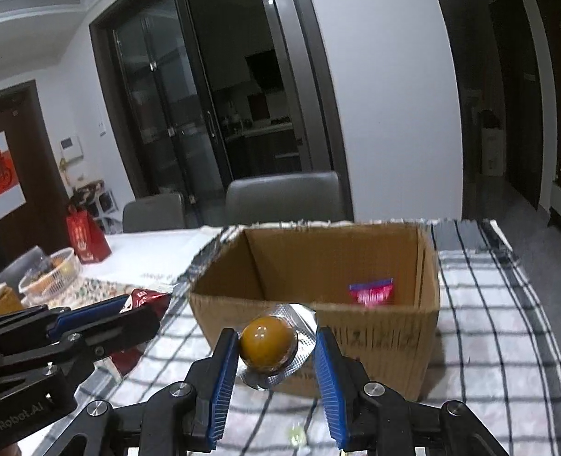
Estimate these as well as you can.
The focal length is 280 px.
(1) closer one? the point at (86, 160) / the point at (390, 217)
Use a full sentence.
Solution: In the depth comparison of the point at (86, 160) and the point at (390, 217), the closer one is the point at (390, 217).
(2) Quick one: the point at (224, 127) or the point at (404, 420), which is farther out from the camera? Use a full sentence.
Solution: Between the point at (404, 420) and the point at (224, 127), the one lying at greater depth is the point at (224, 127).
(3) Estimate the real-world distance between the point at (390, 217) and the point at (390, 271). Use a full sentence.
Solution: The direct distance between the point at (390, 217) and the point at (390, 271) works out to 1.2 m.
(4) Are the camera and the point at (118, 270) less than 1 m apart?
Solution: Yes
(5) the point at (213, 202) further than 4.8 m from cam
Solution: No
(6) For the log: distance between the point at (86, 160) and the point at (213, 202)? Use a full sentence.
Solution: A straight line from the point at (86, 160) to the point at (213, 202) would be 1.3 m long.
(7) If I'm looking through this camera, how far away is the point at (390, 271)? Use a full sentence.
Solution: The camera depth at the point at (390, 271) is 0.3 m.
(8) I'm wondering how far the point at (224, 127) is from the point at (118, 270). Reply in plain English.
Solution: Straight-line distance, the point at (118, 270) to the point at (224, 127): 3.4 m.
